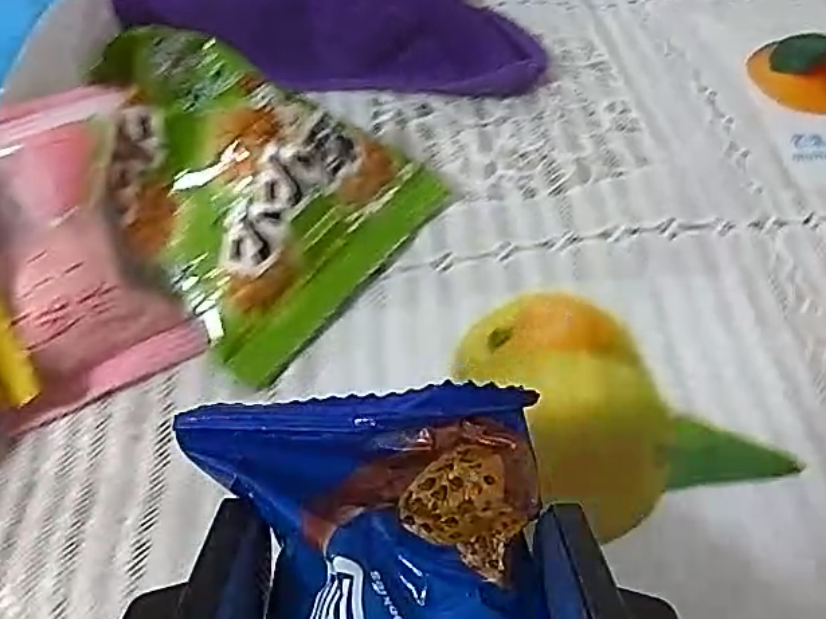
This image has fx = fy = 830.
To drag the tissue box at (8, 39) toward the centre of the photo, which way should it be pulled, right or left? Right
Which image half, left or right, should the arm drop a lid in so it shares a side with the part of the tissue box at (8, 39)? Left
